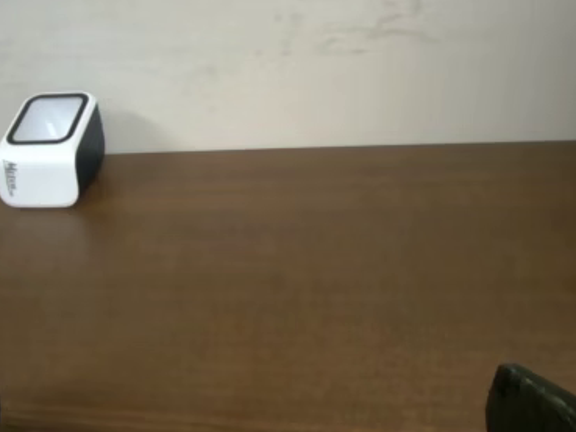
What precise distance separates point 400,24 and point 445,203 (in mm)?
206

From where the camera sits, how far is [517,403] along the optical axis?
0.09 meters

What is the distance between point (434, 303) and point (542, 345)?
2.78 inches

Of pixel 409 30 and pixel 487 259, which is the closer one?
pixel 487 259

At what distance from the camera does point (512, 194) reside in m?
0.51

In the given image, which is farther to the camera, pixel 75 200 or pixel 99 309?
pixel 75 200

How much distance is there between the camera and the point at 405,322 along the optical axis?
359 millimetres

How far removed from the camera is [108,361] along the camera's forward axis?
330 millimetres

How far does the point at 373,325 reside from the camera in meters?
0.36

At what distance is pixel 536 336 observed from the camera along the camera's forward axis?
0.35 metres

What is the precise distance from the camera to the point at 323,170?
1.872 ft

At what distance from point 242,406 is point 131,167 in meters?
0.38

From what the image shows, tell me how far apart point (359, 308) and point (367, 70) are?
12.38 inches

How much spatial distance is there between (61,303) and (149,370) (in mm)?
109

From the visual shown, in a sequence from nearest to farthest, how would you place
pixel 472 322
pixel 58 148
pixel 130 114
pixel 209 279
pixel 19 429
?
pixel 19 429 → pixel 472 322 → pixel 209 279 → pixel 58 148 → pixel 130 114

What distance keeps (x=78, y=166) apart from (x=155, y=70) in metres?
0.15

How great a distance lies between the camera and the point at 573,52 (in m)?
0.57

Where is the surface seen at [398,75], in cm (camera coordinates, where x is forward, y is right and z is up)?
(58.4, 12.4, 16.0)

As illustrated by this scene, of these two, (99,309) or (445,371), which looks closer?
(445,371)

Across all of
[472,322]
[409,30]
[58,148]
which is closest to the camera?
[472,322]

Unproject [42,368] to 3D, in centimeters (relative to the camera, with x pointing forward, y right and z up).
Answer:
(32.3, -16.2, -10.1)

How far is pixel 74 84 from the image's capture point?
58.6 cm

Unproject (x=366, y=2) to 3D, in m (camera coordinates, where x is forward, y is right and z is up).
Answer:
(0.543, 0.082, 0.228)
